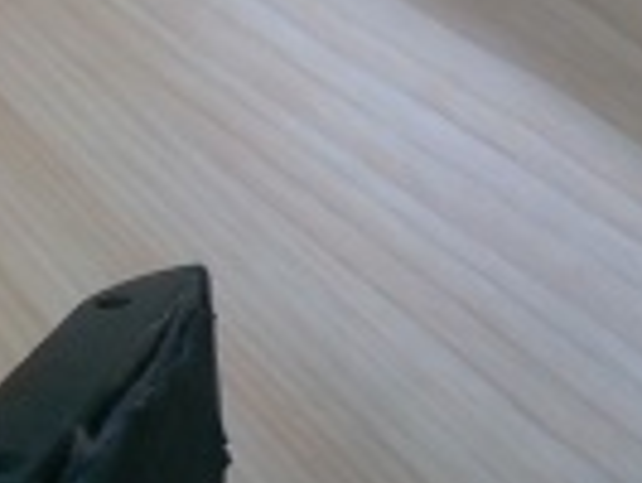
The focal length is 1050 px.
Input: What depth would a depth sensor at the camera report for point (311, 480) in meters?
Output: 0.139 m.
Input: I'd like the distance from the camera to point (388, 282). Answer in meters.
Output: 0.152 m.
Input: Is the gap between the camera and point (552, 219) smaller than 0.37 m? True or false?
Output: True.
